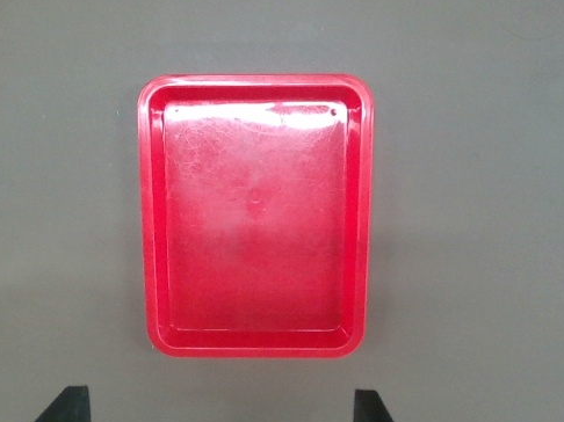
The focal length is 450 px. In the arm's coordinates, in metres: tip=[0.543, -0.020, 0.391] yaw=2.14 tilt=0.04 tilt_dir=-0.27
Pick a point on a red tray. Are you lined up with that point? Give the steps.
Red tray: pixel (257, 161)
Going straight down, the gripper lands at: (252, 239)
Gap right in the image: about 0.007 m
Gap up in the image: about 0.094 m
Image right, in the arm's axes = (cos(yaw), sin(yaw)) = (cos(2.14), sin(2.14)) = (-0.539, 0.842)
Image up, in the arm's axes = (-sin(yaw), cos(yaw)) = (-0.842, -0.539)
Move = gap right * image right + gap up * image up = 0.007 * (-0.539, 0.842) + 0.094 * (-0.842, -0.539) = (-0.083, -0.045) m
New position = tip + move = (0.543, -0.020) + (-0.083, -0.045) = (0.460, -0.065) m
Length of the move = sqrt((-0.083)^2 + (-0.045)^2) = 0.094 m
Lined up (within 0.02 m)? 0.094 >= 0.02, so no
